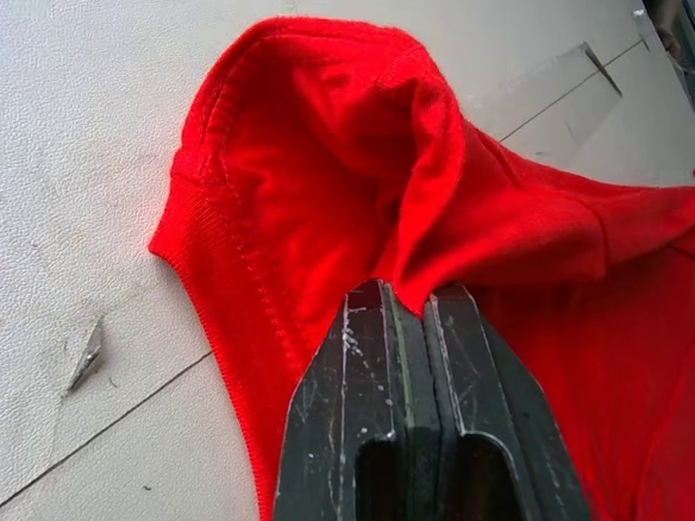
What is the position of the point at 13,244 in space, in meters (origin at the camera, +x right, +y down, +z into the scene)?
(-0.069, -0.003, 0.096)

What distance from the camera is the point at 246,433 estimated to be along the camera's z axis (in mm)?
101

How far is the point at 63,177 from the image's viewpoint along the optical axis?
0.348 feet

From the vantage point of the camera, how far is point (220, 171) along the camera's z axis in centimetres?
10.2

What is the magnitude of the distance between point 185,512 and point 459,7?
255 millimetres

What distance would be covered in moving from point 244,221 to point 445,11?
0.626 ft

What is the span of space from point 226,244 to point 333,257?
0.083ft

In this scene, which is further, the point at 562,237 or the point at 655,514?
the point at 655,514

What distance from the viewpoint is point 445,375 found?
6.4 centimetres

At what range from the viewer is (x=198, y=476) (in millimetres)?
101

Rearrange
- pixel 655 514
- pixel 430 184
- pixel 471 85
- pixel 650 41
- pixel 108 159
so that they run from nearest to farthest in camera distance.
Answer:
pixel 430 184
pixel 108 159
pixel 655 514
pixel 471 85
pixel 650 41

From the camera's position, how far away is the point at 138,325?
10.4 centimetres

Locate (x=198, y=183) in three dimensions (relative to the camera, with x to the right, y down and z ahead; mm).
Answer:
(-32, -16, 100)

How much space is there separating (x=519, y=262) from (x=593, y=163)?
0.25 metres

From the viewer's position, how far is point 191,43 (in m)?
0.14

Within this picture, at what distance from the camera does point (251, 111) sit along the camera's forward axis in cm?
10.8

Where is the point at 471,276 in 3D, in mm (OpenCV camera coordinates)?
(23, 3, 85)

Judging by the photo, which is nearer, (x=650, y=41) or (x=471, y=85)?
(x=471, y=85)

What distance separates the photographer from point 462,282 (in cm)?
8.4

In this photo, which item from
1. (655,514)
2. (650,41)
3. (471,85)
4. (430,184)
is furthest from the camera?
(650,41)

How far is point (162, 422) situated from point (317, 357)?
5.3 cm

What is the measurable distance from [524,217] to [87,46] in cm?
11.5

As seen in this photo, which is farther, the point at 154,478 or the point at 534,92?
the point at 534,92
